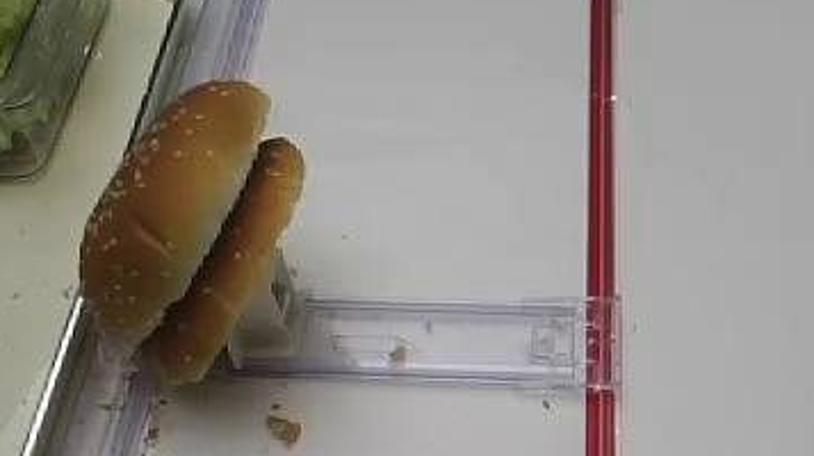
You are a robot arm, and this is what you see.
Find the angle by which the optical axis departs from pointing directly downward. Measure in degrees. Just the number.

40

